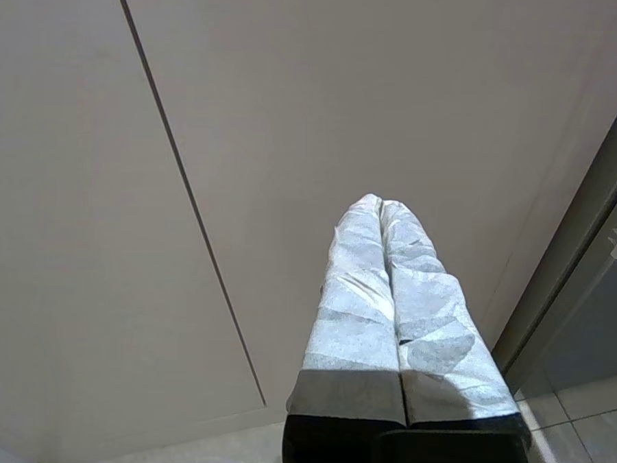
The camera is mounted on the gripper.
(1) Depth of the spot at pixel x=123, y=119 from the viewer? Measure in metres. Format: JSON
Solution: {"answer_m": 0.447}
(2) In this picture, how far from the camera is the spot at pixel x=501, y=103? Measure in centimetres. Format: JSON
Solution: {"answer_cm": 49.7}
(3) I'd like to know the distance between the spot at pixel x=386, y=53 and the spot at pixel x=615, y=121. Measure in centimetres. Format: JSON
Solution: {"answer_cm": 34.9}
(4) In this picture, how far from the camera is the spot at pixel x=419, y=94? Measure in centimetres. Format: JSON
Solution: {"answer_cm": 47.4}
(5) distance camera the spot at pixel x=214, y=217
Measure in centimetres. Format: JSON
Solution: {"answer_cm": 55.6}
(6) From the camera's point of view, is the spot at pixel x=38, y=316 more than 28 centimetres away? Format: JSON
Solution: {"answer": true}
